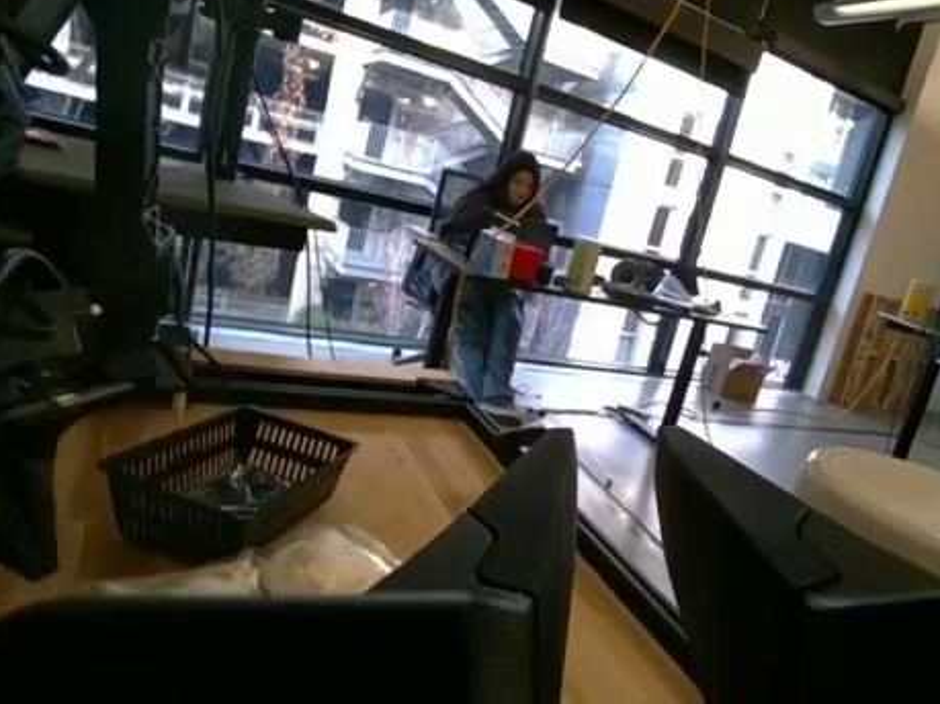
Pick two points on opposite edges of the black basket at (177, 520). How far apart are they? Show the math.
Actual size ≈ 16.8 cm
Edges: (118, 525), (346, 440)
Apparent size = √((346 − 118)² + (525 − 440)²) = 243 px
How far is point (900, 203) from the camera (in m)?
4.613
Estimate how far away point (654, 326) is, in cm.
428.9
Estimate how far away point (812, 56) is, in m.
4.108
